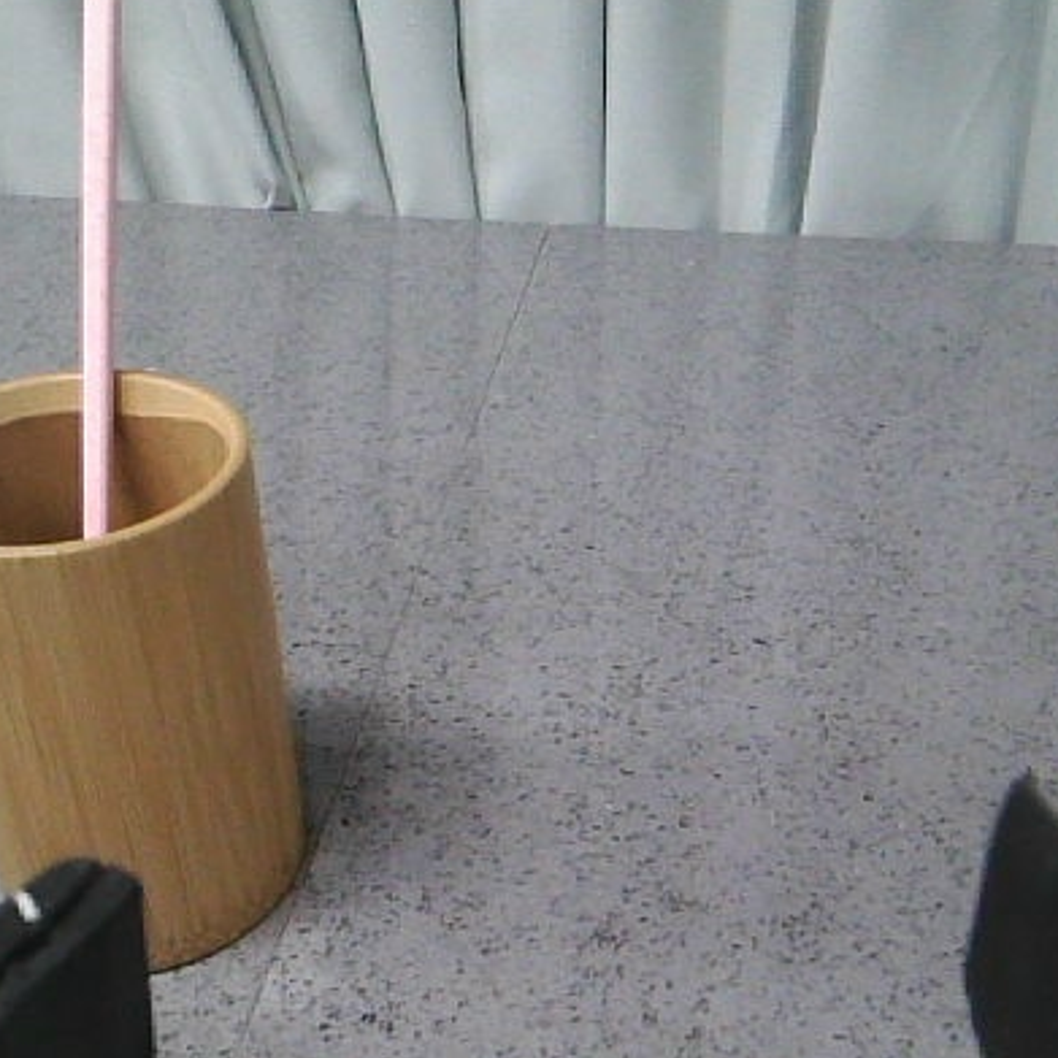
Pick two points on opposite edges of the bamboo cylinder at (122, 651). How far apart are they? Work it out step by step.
True size ≈ 15.0 cm
Opposite edges: (25, 379), (226, 942)
Apparent size = √((226 - 25)² + (942 - 379)²) = 598 px
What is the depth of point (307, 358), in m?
0.618
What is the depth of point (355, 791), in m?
0.392
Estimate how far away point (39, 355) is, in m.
0.624
